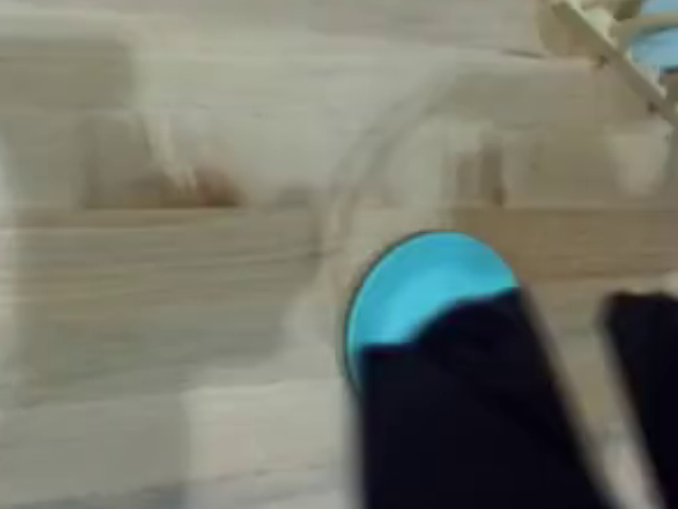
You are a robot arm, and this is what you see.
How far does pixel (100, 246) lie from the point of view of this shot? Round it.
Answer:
40 cm.
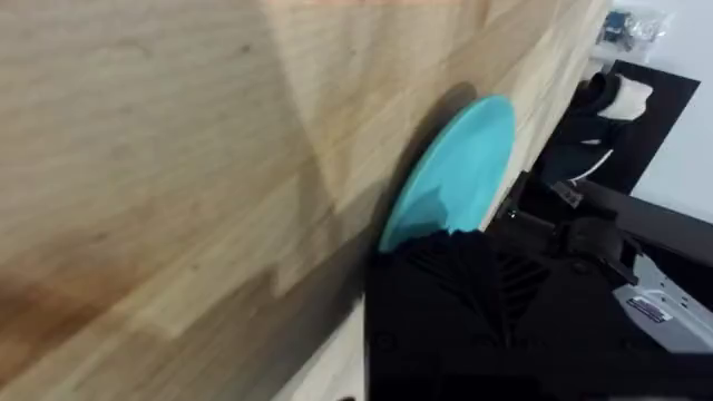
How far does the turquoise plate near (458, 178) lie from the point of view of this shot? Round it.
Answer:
19 cm.
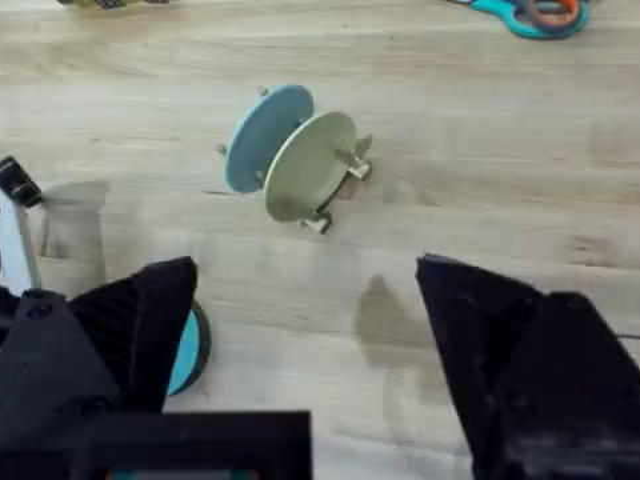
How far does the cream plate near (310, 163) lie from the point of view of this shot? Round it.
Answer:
44 cm.
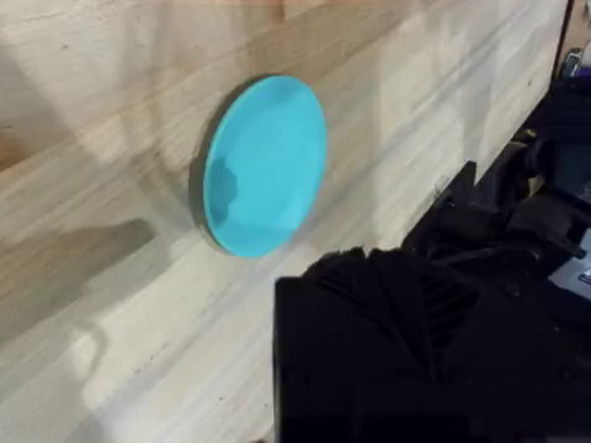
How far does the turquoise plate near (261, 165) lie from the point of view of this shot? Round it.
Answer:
28 cm.
